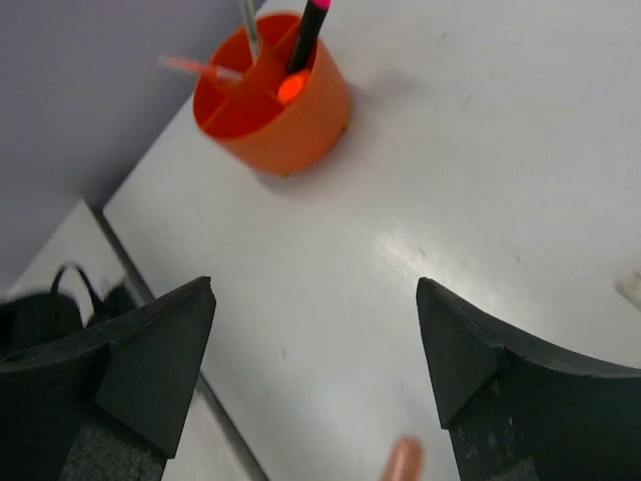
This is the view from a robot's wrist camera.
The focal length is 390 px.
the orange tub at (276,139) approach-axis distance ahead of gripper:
22.0 centimeters
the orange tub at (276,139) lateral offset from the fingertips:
4.4 centimeters left
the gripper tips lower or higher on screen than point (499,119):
lower
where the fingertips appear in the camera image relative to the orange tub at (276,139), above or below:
below
